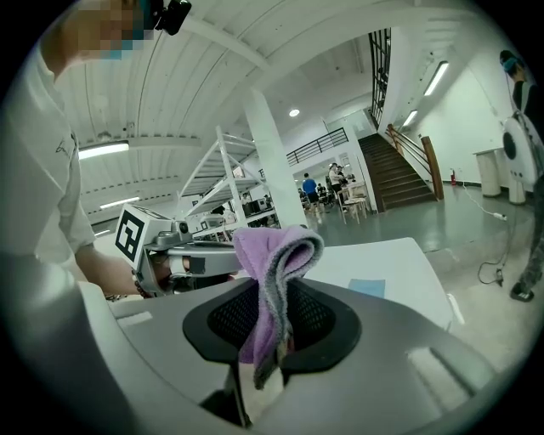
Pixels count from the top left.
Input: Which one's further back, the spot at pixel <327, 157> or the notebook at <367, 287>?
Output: The spot at pixel <327, 157>
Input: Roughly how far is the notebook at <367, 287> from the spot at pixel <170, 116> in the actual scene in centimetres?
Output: 280 cm
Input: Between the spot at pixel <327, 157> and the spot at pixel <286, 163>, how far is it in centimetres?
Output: 537 cm
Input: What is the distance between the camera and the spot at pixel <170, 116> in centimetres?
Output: 134 cm
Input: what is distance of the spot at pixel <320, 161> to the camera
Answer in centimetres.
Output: 593 cm
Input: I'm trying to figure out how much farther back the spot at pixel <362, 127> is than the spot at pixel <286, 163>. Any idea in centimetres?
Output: 371 cm
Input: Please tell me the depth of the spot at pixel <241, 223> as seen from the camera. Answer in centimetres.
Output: 113 cm
